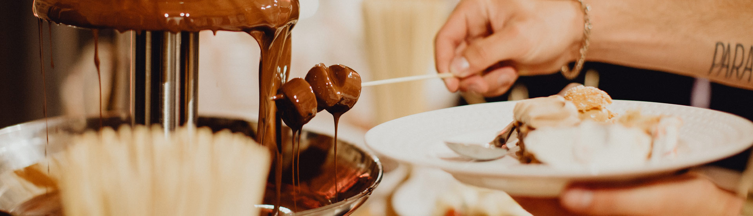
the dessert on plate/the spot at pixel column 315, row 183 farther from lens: the spot at pixel column 315, row 183
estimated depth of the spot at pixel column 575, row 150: 15 inches
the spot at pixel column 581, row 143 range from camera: 15 inches
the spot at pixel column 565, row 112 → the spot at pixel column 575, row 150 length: 2 inches
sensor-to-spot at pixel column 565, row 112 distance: 17 inches
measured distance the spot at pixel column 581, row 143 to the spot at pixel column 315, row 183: 8 inches
